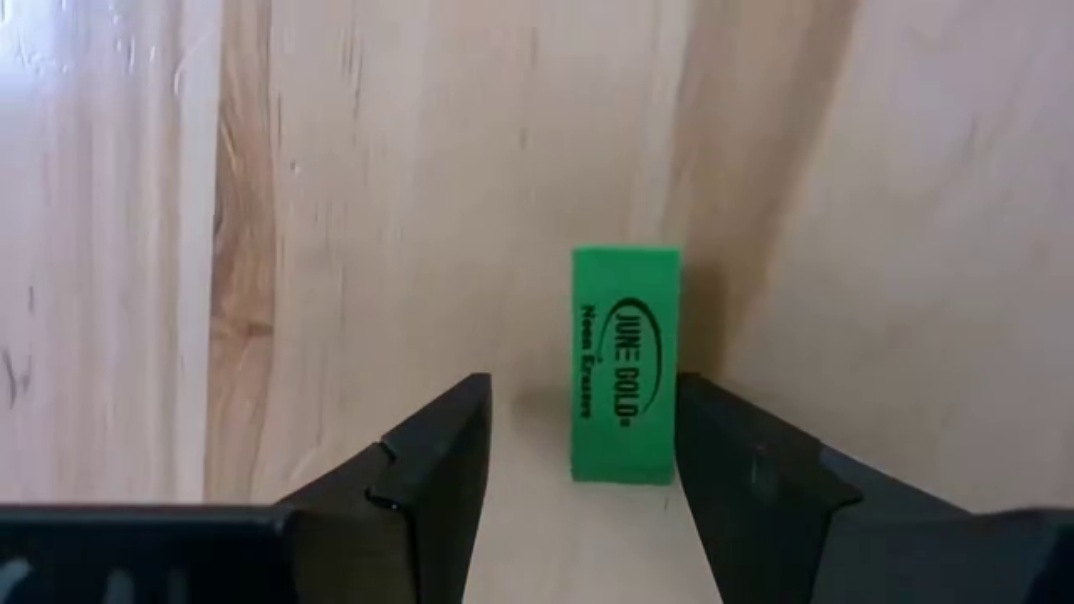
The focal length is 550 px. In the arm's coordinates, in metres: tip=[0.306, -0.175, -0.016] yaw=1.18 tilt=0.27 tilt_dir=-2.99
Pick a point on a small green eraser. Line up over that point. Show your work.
Small green eraser: pixel (625, 386)
Going straight down, the gripper lands at: (590, 401)
Gap right in the picture ≈ 0.007 m
Gap up in the picture ≈ 0.007 m
Picture right, in the arm's axes = (cos(yaw), sin(yaw)) = (cos(1.18), sin(1.18)) = (0.381, 0.925)
Picture up, in the arm's axes = (-sin(yaw), cos(yaw)) = (-0.925, 0.381)
Move = gap right · picture right + gap up · picture up = 0.007 · (0.381, 0.925) + 0.007 · (-0.925, 0.381) = (-0.004, 0.009) m
Goal = tip + move = (0.306, -0.175) + (-0.004, 0.009) = (0.302, -0.166) m
Distance to move = √((-0.004)² + 0.009²) = 0.010 m
Lined up already (within 0.02 m)? 0.010 < 0.02, so yes
